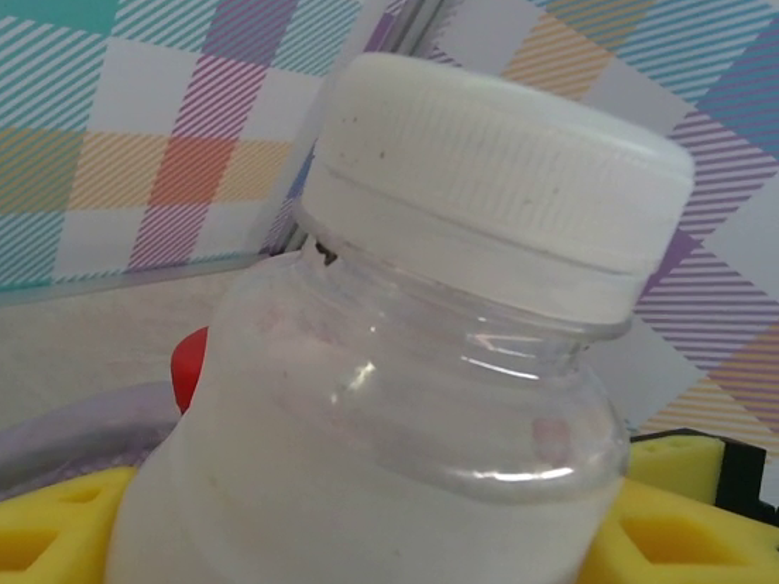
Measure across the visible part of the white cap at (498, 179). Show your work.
Actual span ~ 2.5 cm
Endpoints: (461, 290), (529, 89)
Span in the image = sqrt((529 - 461)**2 + (290 - 89)**2) = 212 px
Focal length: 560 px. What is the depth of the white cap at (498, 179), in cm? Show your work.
Depth = focal length * actual span / span in the image = 560 * 2.5 / 212 = 6.6 cm
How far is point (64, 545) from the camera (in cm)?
6.7
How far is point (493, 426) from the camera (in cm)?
6.5
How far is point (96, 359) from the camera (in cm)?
51.6
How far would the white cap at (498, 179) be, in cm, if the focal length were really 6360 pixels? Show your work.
Depth = focal length * actual span / span in the image = 6360 * 2.5 / 212 = 75.0 cm
